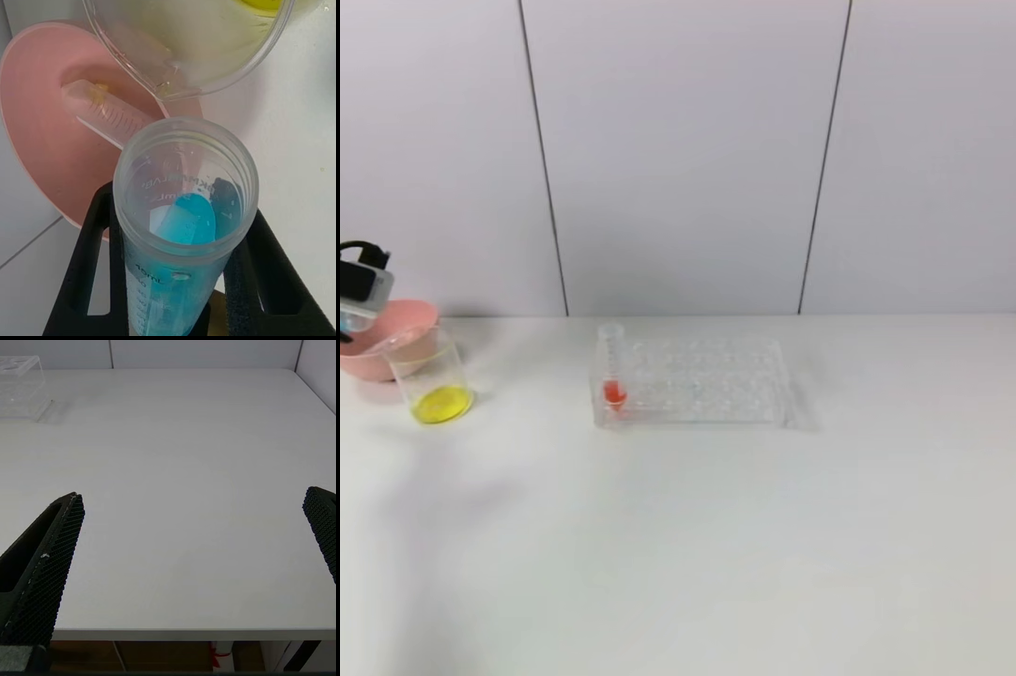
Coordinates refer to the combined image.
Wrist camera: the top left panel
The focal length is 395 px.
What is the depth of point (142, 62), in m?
0.160
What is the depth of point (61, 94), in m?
0.294
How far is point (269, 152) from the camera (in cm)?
26.2
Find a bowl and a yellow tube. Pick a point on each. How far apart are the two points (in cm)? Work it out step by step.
Bowl: pixel (38, 126), depth ~ 29.7 cm
Yellow tube: pixel (111, 114), depth ~ 27.1 cm
Gap across the image ~ 5.7 cm
Depth gap = 29.7 - 27.1 = 2.6 cm
Total distance = sqrt(gap across the image**2 + depth gap**2) = sqrt(5.7**2 + 2.6**2) = 6.3 cm
